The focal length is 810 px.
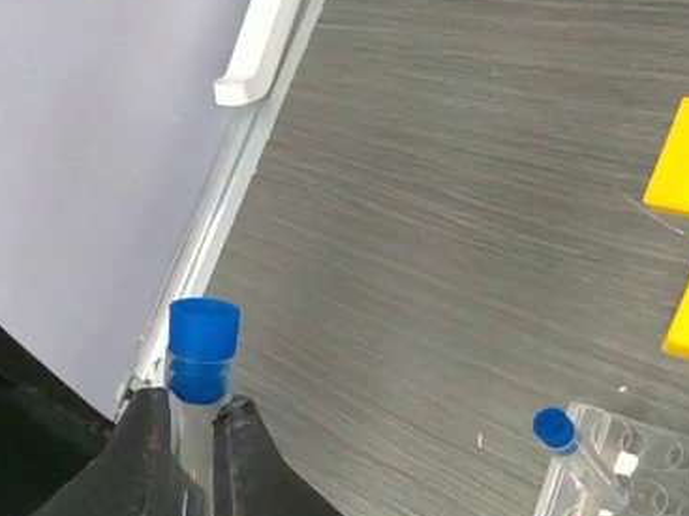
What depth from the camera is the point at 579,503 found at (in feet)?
1.205

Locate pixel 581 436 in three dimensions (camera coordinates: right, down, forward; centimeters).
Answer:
(10.3, 8.0, 37.6)

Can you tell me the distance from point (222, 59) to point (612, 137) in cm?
30.4

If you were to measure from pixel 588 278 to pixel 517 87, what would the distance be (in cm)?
11.2

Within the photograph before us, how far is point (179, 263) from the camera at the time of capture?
0.591m

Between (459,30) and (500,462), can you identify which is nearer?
(500,462)

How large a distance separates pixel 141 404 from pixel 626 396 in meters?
0.290

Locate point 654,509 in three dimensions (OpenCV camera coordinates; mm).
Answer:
(124, 103, 346)

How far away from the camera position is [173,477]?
0.098 metres

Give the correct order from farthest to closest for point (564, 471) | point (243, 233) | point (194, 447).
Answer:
point (243, 233)
point (564, 471)
point (194, 447)

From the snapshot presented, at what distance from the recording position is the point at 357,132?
500mm

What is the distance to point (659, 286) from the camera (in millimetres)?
378

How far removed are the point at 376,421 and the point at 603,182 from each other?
0.162 metres

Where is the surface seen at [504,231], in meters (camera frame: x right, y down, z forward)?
(0.078, -0.012, 0.427)

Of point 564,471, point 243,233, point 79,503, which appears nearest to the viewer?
point 79,503

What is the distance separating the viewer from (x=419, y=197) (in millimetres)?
462

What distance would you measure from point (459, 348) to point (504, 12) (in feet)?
0.600

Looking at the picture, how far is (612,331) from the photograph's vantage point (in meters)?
0.384

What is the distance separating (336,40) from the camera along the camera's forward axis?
0.530 metres

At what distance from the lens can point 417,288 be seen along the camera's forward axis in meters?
0.446

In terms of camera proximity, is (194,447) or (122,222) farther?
(122,222)

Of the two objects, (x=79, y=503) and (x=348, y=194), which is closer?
(x=79, y=503)

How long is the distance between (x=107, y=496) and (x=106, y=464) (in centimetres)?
1.2
